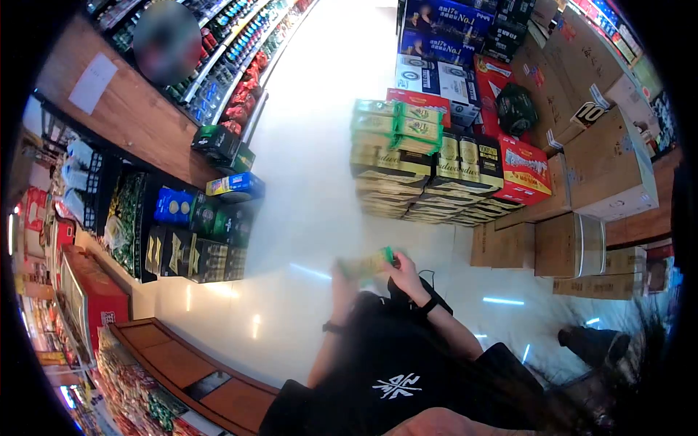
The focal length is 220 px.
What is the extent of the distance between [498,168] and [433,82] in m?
0.49

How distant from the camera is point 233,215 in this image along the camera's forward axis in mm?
1391

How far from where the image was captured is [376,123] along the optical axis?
61.8 centimetres

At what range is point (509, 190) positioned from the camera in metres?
0.69

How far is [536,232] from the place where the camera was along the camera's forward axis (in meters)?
0.77

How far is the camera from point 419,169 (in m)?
0.69

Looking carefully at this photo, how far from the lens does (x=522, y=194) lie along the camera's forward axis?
2.257 feet

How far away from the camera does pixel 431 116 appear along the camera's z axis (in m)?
0.60

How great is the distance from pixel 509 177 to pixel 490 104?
1.384 ft

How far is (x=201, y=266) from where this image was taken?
107.2 cm

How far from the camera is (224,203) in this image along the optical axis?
1377mm

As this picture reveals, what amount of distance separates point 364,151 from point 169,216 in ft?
3.49

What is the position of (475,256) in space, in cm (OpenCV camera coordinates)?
(87.8, 26.9, 136.3)

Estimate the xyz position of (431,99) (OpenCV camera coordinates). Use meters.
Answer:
(0.363, -0.521, 0.830)

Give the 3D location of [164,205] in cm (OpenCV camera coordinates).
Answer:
(-97.0, -6.6, 87.9)

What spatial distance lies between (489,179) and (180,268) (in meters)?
1.51

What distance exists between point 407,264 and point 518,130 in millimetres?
758

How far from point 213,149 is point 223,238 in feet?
1.98
